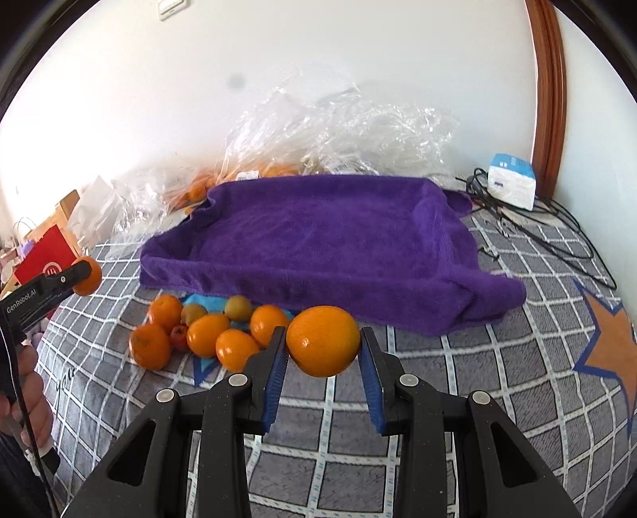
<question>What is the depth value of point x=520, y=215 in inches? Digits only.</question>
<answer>11.1</answer>
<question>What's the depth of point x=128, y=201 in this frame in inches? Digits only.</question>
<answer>14.3</answer>
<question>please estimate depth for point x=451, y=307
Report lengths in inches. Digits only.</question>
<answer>6.2</answer>
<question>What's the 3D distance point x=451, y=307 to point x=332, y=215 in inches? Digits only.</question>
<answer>7.7</answer>
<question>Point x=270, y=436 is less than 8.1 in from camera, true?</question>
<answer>Yes</answer>
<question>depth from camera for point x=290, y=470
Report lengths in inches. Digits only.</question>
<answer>4.3</answer>
